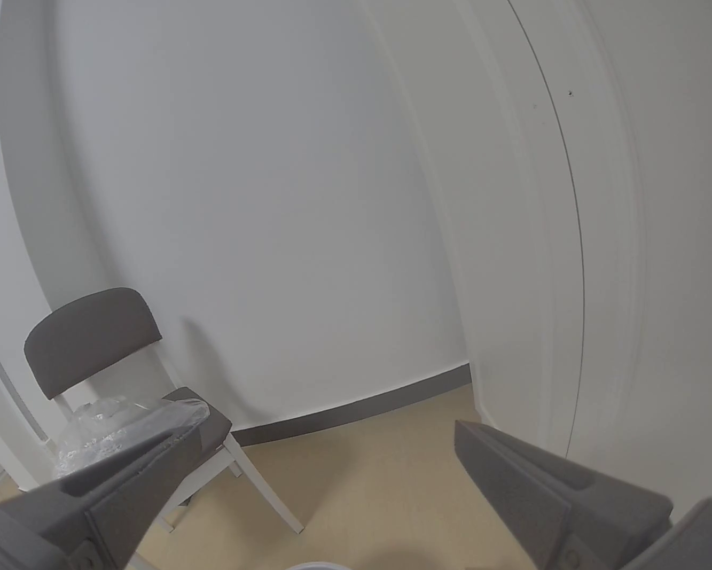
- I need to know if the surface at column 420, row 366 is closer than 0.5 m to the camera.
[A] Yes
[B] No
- B
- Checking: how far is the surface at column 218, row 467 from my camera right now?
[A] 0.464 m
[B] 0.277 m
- A
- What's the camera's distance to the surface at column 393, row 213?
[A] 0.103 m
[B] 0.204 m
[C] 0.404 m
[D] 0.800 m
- D
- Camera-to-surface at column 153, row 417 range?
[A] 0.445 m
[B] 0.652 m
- A
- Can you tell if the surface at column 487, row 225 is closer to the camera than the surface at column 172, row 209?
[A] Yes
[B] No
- A
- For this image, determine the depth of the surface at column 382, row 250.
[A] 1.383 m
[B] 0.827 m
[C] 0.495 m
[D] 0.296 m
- B
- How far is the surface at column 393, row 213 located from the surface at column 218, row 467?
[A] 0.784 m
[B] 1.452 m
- A
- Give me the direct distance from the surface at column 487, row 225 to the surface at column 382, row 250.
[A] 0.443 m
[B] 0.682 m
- A
